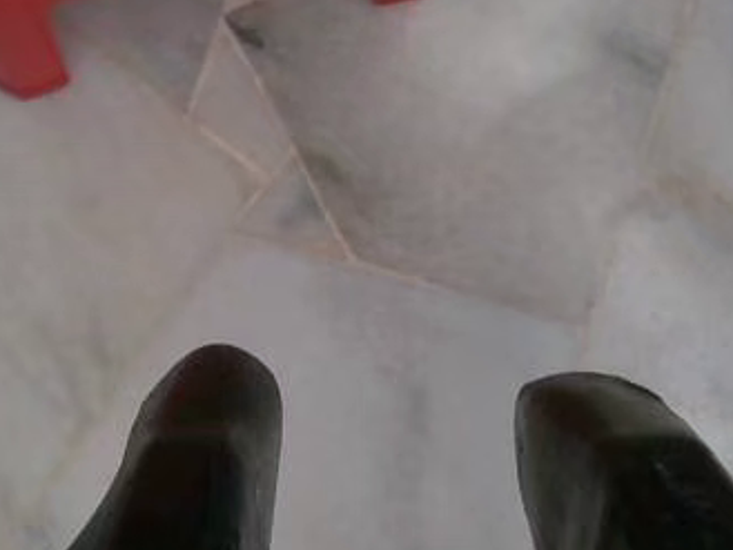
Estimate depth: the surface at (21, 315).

Approximately 64.3cm.

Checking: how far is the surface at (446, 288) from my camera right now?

Its depth is about 65.3cm.

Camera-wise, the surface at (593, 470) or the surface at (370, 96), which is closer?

I'd say the surface at (593, 470).

